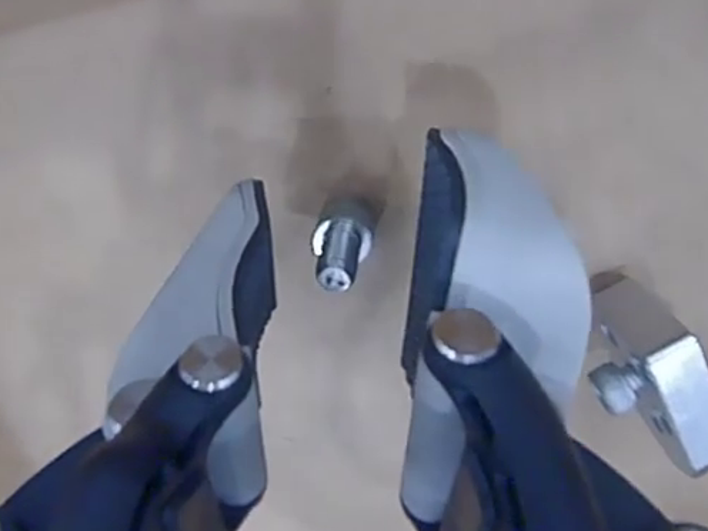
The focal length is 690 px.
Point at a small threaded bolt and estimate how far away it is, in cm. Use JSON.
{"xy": [340, 253], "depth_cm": 13.2}
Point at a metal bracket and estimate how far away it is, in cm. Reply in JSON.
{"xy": [685, 391], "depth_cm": 12.4}
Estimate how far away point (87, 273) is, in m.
0.152
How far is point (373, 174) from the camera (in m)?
0.134
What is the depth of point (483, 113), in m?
0.127
